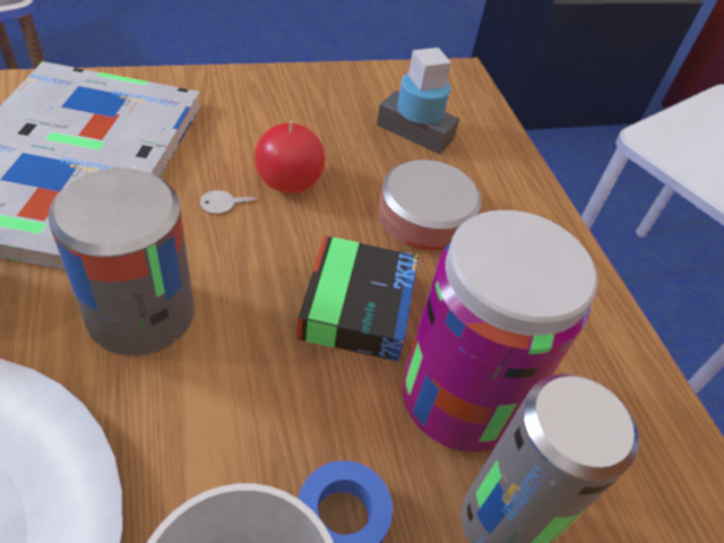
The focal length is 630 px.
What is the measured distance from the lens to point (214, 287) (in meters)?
0.479

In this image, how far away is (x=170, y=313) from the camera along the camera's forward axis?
16.31 inches

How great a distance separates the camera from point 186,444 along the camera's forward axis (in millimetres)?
396

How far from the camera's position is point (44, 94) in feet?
1.910

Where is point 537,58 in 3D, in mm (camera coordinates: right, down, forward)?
(502, -608, 1792)

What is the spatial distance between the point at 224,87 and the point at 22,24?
0.931 metres

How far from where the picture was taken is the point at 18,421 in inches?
14.99

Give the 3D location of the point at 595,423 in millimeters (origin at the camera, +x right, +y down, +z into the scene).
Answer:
(106, 69, 284)

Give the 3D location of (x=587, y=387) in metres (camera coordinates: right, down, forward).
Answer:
(0.107, 0.055, 0.297)

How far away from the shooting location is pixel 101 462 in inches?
14.31

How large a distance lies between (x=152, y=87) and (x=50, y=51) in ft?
5.434

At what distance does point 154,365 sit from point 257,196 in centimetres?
18.5

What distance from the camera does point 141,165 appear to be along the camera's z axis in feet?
1.753

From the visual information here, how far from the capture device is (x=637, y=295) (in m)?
1.579

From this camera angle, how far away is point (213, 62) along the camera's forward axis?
2.043m

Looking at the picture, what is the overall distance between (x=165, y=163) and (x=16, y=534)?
0.324 meters

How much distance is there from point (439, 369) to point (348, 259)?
0.468 feet
